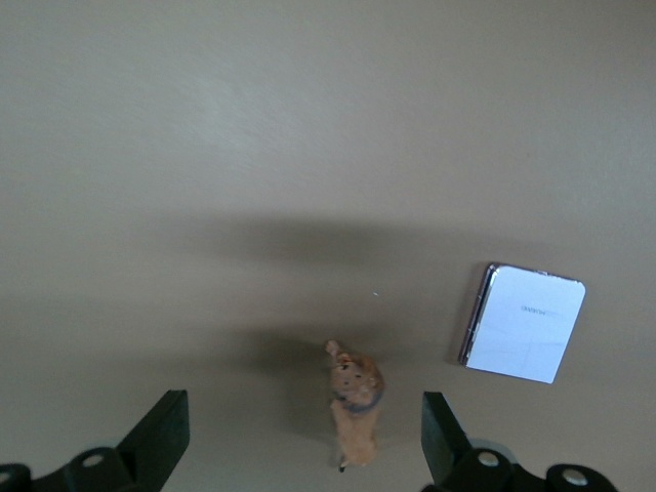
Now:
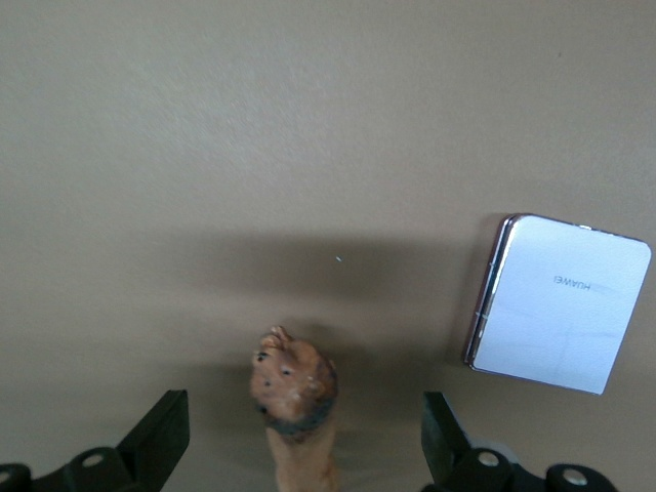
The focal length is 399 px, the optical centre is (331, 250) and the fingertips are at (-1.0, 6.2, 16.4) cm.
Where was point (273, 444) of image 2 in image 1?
[339, 417]
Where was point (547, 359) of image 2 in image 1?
[516, 360]
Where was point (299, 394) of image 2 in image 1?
[367, 389]
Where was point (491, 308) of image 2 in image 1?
[479, 326]
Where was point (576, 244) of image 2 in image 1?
[536, 284]
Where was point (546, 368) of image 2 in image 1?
[515, 366]
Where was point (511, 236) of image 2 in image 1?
[493, 279]
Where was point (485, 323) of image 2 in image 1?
[475, 337]
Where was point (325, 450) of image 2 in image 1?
[372, 423]
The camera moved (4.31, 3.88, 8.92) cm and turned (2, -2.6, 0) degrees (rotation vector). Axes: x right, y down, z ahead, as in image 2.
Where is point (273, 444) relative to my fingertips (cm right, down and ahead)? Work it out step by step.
Match in image 1: (339, 417)
Lens distortion: small
Without the rotation = (339, 417) rotated by (-2, 2.6, 0) degrees = (357, 434)
Shift in x = 357 - 273 = 84 px
Pixels from centre = 357 - 331 = 26 px
Depth = (focal length · move right - pixels from centre · move ahead) / shift = (399 · 4.31 - 26 · 8.92) / 84 = (1719.69 - 231.92) / 84 = 1487.77 / 84 = 17.7 cm
Right of the camera = (x - centre x) · depth / focal length = (273 - 331) · 17.7 / 399 = -2.6 cm
Down from the camera = (y - centre y) · depth / focal length = (444 - 250) · 17.7 / 399 = 8.6 cm
Offset = (right, down, depth) - fingertips = (-2.6, 8.6, 17.7) - (-1.0, 6.2, 16.4) = (-1.6, 2.4, 1.3) cm
Between the fingers? no
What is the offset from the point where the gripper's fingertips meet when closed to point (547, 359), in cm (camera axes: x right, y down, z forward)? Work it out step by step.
Match in image 1: (516, 360)
Lens distortion: small
Without the rotation = (516, 360) rotated by (-2, 2.6, 0) degrees = (541, 378)
Shift in y = 378 - 359 = 19 px
Pixels from centre = 378 - 250 = 128 px
Depth = (focal length · move down - pixels from centre · move ahead) / shift = (399 · 3.88 - 128 · 8.92) / 19 = (1548.12 - 1141.76) / 19 = 406.36 / 19 = 21.4 cm
Right of the camera ≈ 11.8 cm
Down from the camera ≈ 5.9 cm
Offset = (right, down, depth) - fingertips = (11.8, 5.9, 21.4) - (-1.0, 6.2, 16.4) = (12.8, -0.3, 5.0) cm
Between the fingers? no
